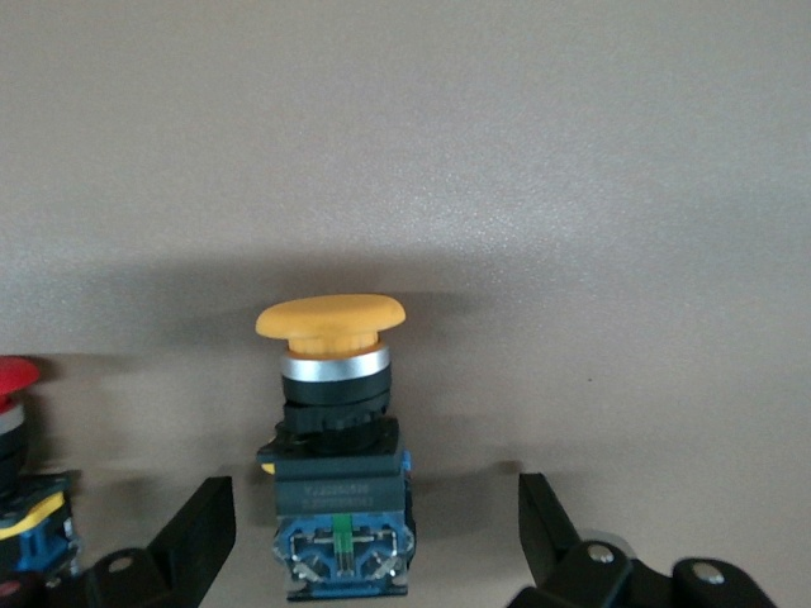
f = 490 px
What direction, left or right, puts the gripper in line with the yellow cap seen at (325, 326)?
Left, that's it.

Please report the distance between the lens and the yellow cap seen at (325, 326). Measure in metres.
Somewhere near 0.125m.

What vertical correction in the tool frame aligns the tool tip with the yellow cap seen at (325, 326)? Measure in metres.
Just 0.059m up.

